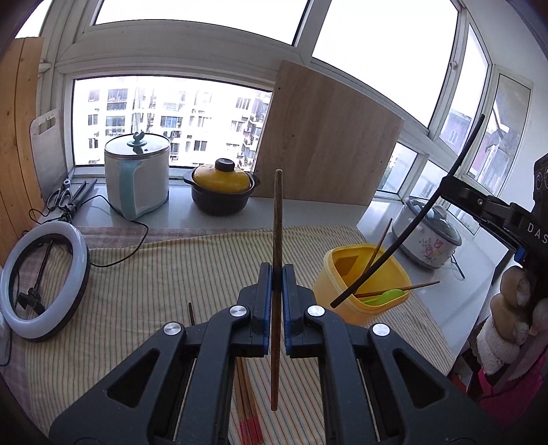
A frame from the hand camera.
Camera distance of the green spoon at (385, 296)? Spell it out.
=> twenty-seven centimetres
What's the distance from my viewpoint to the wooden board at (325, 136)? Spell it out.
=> sixty-one centimetres
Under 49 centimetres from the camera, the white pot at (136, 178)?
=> yes
